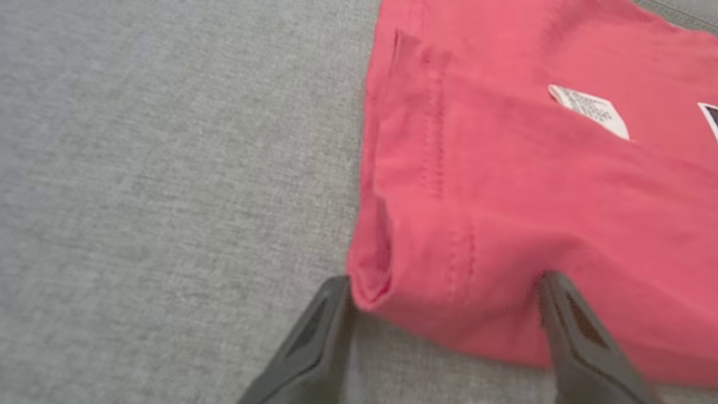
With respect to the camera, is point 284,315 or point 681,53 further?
point 681,53

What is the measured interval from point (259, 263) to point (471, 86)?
82 mm

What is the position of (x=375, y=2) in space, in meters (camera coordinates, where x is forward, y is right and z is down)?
(0.195, 0.007, -0.079)

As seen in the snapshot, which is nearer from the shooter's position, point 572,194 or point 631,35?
point 572,194

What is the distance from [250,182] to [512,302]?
0.227 ft

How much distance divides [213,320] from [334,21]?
4.74 inches

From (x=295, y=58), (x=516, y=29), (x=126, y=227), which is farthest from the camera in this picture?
(x=516, y=29)

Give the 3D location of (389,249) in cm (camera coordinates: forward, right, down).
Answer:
(9.8, 0.6, 1.0)

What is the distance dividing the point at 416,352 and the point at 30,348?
2.81 inches

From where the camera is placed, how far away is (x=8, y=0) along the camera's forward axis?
0.522ft

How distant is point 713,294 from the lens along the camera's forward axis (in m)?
0.11

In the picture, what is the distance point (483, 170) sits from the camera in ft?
0.41

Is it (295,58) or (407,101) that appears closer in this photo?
(407,101)

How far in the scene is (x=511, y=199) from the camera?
0.392ft

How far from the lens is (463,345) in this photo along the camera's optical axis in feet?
0.32

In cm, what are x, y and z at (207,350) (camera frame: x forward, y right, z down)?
(9.4, -2.9, 2.9)

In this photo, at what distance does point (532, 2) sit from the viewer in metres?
0.20

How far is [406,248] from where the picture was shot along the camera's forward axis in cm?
9.6

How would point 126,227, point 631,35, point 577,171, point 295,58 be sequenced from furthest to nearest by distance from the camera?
point 631,35 > point 295,58 > point 577,171 > point 126,227

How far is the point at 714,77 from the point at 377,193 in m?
0.21

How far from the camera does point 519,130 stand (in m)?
0.14

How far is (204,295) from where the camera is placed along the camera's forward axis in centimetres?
10.1

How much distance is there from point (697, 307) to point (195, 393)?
11.4 centimetres
